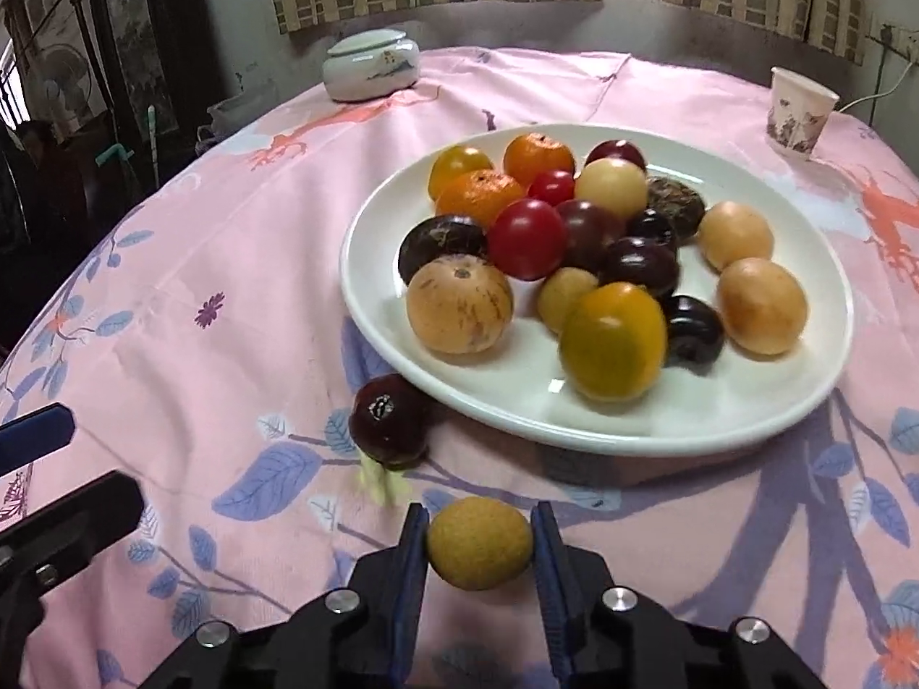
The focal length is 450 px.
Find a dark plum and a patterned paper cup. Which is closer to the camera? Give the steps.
Dark plum: pixel (389, 419), depth: about 15.2 cm
Patterned paper cup: pixel (799, 109), depth: about 26.1 cm
Depths: 15.2 < 26.1
Closer to the camera: dark plum
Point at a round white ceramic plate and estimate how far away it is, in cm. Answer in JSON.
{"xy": [514, 386], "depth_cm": 17.2}
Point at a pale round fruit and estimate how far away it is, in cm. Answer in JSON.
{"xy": [763, 308], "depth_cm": 15.3}
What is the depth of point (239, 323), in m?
0.223
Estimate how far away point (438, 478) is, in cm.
15.9
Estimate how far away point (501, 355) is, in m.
0.182
